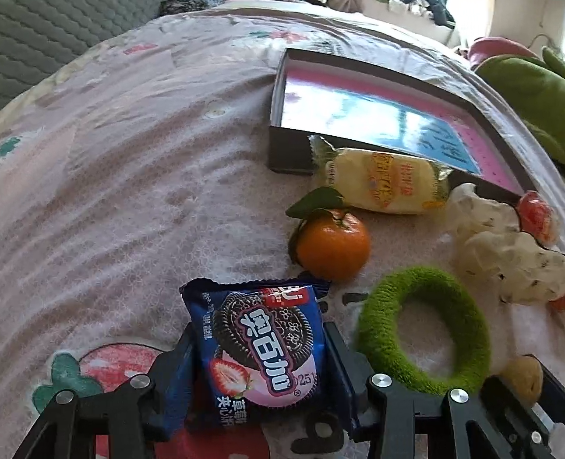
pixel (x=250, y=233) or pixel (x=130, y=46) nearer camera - Pixel (x=250, y=233)
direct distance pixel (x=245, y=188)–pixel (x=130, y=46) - 47.8 cm
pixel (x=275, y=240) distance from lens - 15.2 cm
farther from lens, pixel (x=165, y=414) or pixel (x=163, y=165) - Pixel (x=163, y=165)
